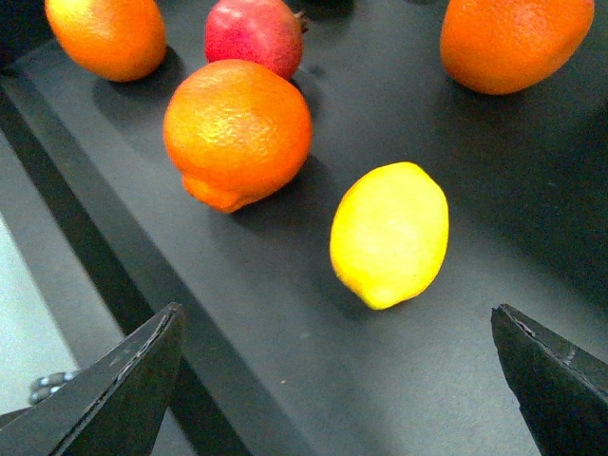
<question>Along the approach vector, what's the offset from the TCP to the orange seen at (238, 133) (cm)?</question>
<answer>~14.0 cm</answer>
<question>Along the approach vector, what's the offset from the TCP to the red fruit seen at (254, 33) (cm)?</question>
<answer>~25.0 cm</answer>
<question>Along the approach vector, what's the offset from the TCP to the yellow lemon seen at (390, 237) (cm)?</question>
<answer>~9.0 cm</answer>
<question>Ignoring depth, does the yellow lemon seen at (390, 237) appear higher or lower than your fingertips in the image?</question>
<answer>higher</answer>
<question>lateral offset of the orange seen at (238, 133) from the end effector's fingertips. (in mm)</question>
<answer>46 mm left</answer>
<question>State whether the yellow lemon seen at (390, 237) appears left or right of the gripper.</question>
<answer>right</answer>
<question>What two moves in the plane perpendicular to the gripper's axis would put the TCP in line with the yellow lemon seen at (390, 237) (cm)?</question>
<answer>3.6 cm right and 2.9 cm down</answer>
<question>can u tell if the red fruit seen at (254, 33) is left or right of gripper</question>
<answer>left</answer>
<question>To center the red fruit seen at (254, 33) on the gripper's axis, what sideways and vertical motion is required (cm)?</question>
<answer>4.7 cm left and 5.7 cm up</answer>
